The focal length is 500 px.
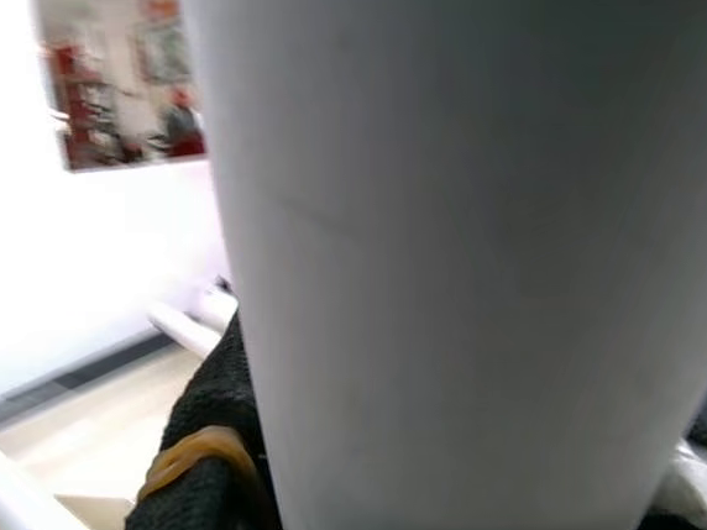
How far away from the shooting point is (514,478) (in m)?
0.053

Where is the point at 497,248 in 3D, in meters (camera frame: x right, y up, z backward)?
(0.012, 0.001, -0.041)

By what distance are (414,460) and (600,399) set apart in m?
0.020

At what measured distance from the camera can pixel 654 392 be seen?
0.050 meters

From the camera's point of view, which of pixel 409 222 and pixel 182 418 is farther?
pixel 182 418

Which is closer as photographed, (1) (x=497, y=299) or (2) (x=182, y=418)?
(1) (x=497, y=299)

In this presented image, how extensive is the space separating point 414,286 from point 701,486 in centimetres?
4.8

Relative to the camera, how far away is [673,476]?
62 millimetres

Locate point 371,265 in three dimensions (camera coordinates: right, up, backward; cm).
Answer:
(0.2, 0.0, -4.4)

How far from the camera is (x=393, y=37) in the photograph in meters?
0.035

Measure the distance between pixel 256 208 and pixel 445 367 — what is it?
0.079 ft

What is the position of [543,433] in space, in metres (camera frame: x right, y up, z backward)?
(0.019, -0.017, -0.050)

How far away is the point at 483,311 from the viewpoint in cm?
4.4

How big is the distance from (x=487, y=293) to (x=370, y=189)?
0.53 inches

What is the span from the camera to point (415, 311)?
0.147ft

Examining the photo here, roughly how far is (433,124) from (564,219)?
13 millimetres

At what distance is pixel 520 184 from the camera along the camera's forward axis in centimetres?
3.8

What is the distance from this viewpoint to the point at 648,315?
0.044 m

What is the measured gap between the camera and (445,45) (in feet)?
0.114
